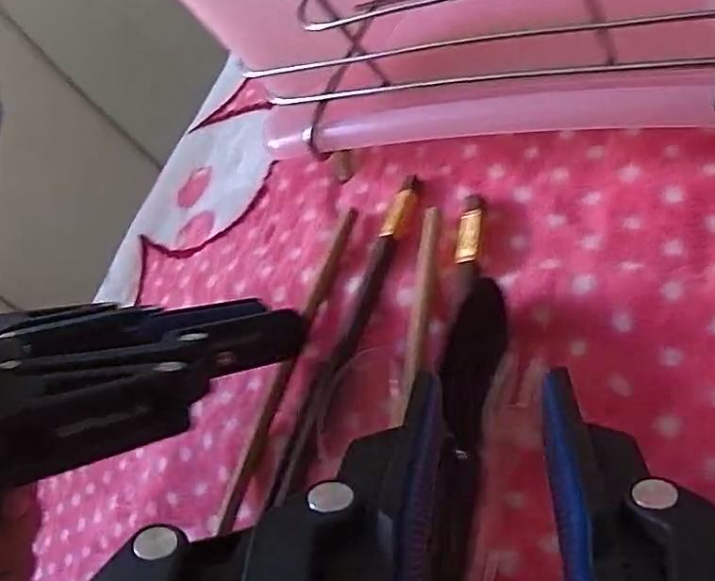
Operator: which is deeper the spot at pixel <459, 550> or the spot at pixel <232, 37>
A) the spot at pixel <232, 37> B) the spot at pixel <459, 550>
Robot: A) the spot at pixel <232, 37>
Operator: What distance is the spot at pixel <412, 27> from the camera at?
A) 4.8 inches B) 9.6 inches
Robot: B) 9.6 inches
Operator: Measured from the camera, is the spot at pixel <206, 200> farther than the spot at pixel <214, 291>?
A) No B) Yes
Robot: B) Yes
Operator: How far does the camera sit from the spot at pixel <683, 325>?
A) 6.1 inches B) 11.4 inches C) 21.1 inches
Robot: A) 6.1 inches
